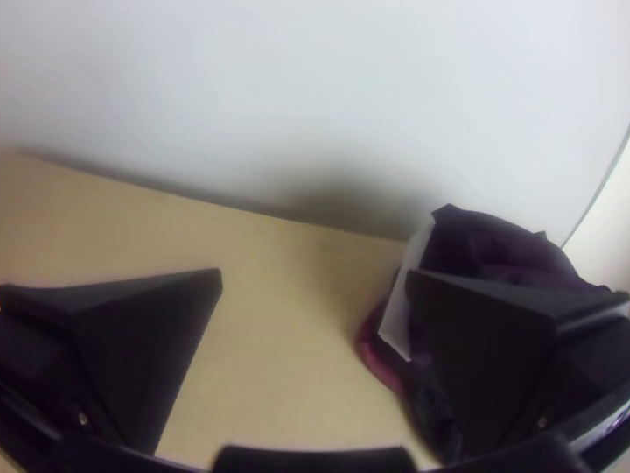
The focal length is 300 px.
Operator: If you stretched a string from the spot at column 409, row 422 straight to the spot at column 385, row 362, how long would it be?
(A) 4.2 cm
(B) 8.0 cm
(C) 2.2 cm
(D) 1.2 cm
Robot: B
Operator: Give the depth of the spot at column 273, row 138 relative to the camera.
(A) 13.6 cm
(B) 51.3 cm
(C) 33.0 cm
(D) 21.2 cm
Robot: B
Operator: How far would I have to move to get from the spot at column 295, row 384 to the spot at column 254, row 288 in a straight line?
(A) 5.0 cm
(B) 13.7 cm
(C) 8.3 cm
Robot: B
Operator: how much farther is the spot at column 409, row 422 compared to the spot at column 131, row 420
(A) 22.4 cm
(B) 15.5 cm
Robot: A
